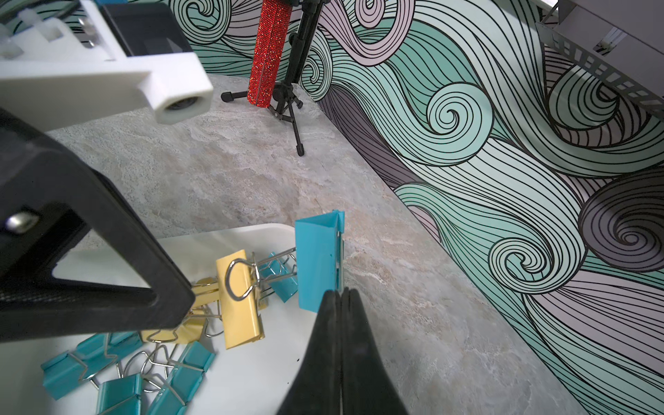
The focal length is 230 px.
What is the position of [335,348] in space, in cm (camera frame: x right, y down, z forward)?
(-0.1, 3.7, 6.5)

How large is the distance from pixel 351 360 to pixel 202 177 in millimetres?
378

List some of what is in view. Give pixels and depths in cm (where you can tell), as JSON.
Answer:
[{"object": "yellow binder clip", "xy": [241, 298]}, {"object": "teal binder clip", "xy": [315, 259], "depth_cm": 12.9}]

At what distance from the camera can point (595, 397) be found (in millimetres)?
396

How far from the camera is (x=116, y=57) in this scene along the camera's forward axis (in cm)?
10.6

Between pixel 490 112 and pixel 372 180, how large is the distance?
0.898 feet

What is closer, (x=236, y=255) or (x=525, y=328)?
(x=236, y=255)

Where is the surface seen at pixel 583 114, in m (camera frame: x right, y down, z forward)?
(0.371, -0.127, 0.351)

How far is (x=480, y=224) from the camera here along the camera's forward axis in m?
0.475

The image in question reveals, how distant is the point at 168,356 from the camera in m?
0.211

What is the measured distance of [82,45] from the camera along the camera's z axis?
10.0 cm

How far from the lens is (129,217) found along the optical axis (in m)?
0.089

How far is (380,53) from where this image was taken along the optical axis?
1.801ft

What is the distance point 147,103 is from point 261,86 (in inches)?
11.36

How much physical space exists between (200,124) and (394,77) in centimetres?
42.2

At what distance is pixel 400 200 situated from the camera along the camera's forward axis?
1.963 feet

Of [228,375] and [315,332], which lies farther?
[228,375]

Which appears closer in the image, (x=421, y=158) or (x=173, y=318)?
(x=173, y=318)
